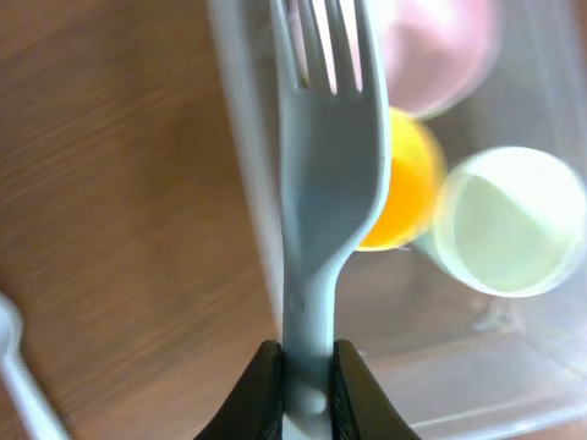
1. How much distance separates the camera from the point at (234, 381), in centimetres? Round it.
In camera coordinates, the point at (234, 381) has a depth of 31 cm.
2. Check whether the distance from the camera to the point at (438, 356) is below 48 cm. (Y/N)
Y
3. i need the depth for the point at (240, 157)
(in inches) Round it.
Seen from the camera, the point at (240, 157) lies at a depth of 12 in.
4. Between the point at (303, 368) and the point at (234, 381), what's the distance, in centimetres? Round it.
distance from the point at (303, 368) to the point at (234, 381) is roughly 24 cm
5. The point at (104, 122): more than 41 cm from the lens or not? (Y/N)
N
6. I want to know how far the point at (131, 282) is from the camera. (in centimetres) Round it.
Seen from the camera, the point at (131, 282) lies at a depth of 31 cm.
